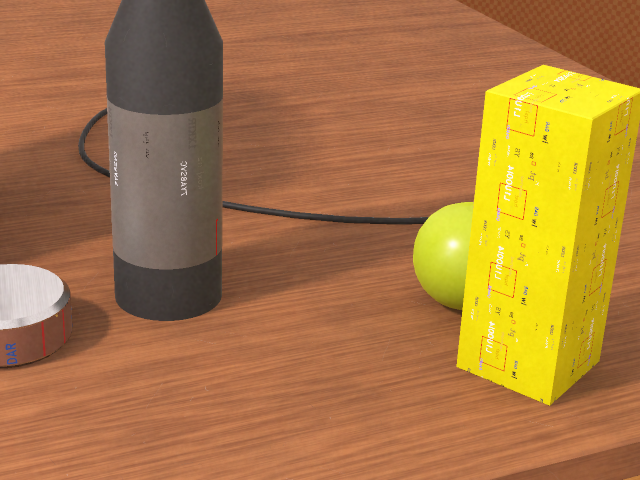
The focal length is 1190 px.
| further back: the point at column 104, row 140 or the box at column 546, row 228 | point at column 104, row 140 |
| the point at column 539, row 263 distance from lens (millimeters) | 712 |
| range to the point at column 615, row 477 (millimeters) | 721 |
| the point at column 469, row 339 depth estimate (millimeters) | 764 |
| nearer the camera, the point at column 455, row 107 or the point at column 451, row 18 | point at column 455, row 107 |
| the box at column 546, row 228–the point at column 539, row 263 distance (millimeters) | 24 |
